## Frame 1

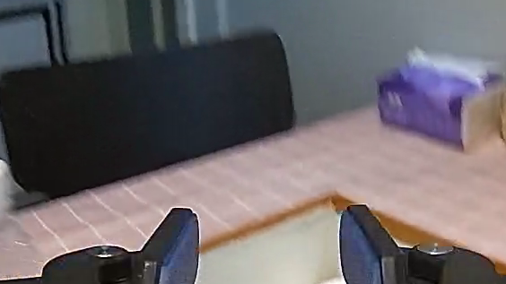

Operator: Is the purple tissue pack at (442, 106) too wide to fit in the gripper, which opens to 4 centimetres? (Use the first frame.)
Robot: yes
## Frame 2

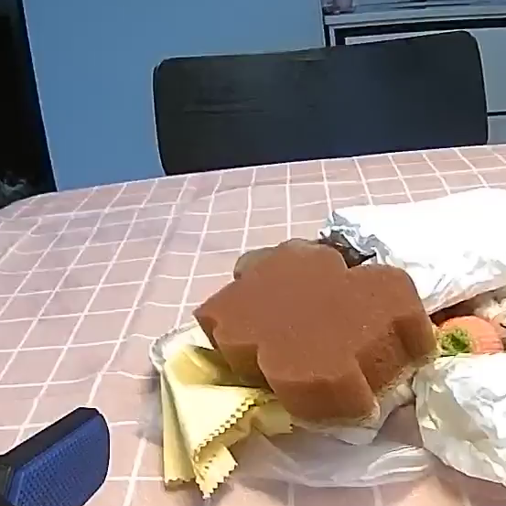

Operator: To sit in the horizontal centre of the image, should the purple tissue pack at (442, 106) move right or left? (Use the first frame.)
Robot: left
